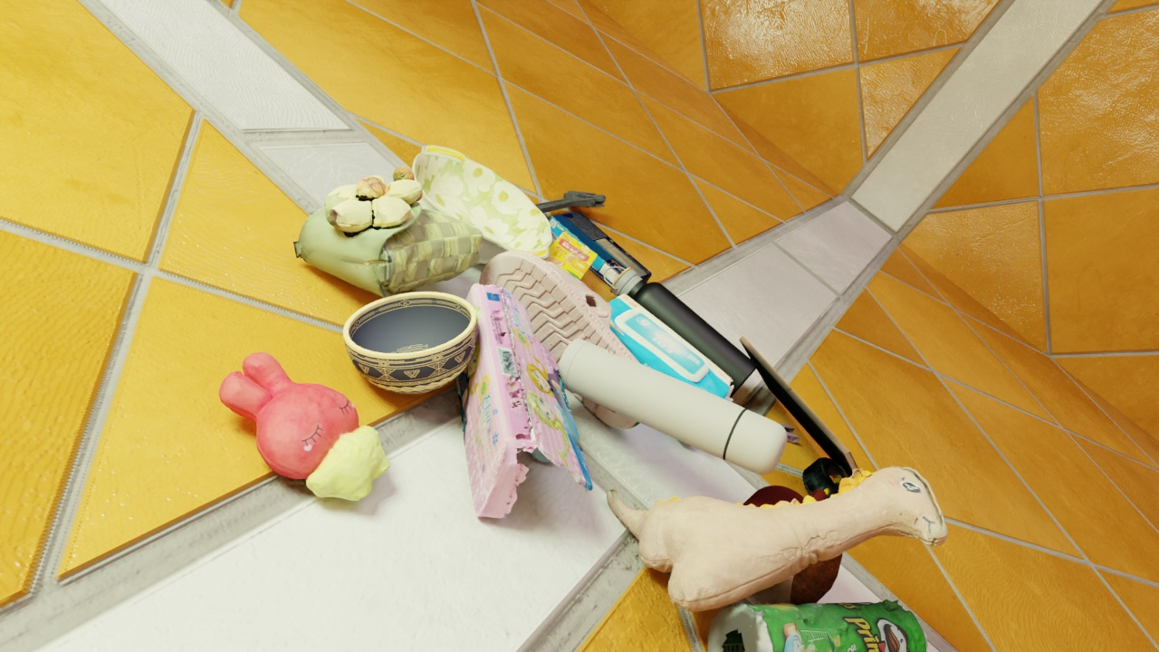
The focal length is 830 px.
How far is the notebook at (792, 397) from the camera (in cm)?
104.8
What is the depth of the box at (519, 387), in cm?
73.8
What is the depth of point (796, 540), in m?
0.698
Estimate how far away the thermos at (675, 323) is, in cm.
108.0
